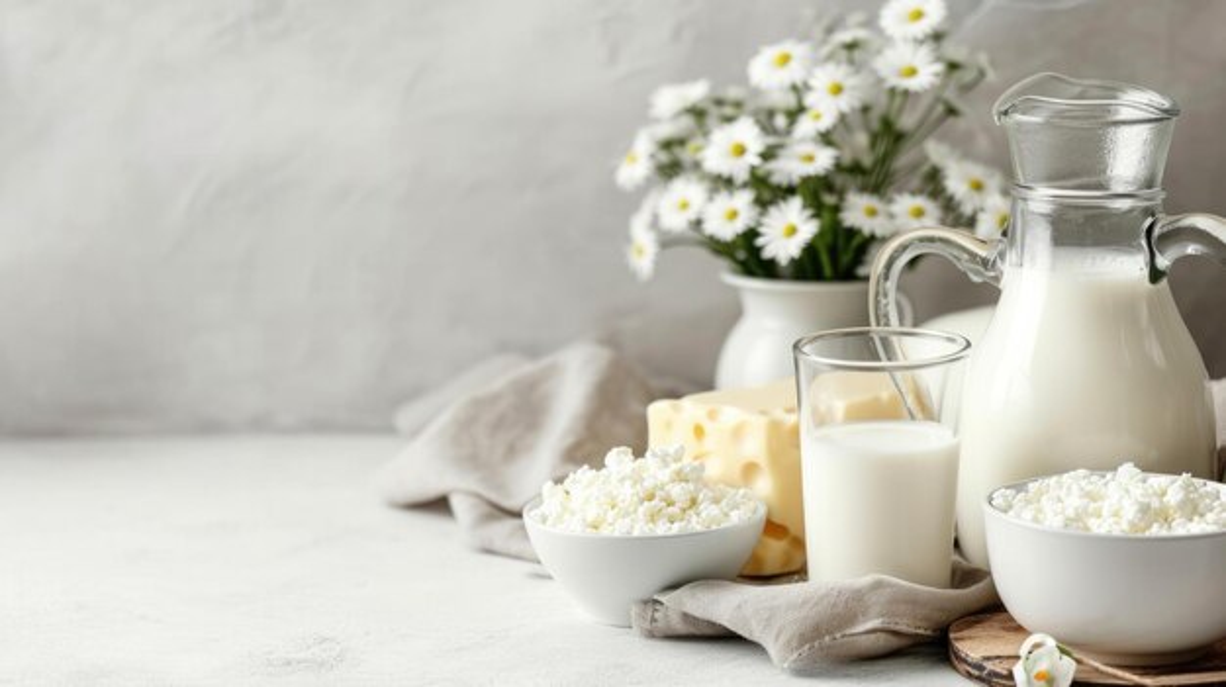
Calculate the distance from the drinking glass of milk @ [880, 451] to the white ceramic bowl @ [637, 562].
0.13 m.
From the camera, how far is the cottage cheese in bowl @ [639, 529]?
1.26 m.
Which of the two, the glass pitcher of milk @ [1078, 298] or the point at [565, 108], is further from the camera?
The point at [565, 108].
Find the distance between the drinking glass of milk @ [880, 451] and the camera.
1.24 m.
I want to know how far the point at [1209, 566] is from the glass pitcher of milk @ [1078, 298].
0.16 m.
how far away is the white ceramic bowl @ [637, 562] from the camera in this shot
1.25 m.
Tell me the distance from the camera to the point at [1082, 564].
1.15 m.
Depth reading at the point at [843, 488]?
1.25 m.
